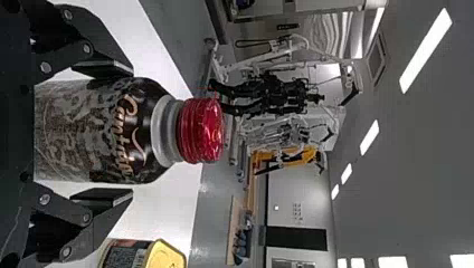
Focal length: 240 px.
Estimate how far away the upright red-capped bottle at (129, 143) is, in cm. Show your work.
Real span ~ 6.1 cm
Edges: (129, 79), (129, 183)
Span in the image = 183 - 79 = 104 px
Distance from the camera = focal length * real span / span in the image = 240 * 6.1 / 104 = 14.1 cm
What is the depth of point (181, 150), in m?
0.144
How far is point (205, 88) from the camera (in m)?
2.726
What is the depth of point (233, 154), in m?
4.142
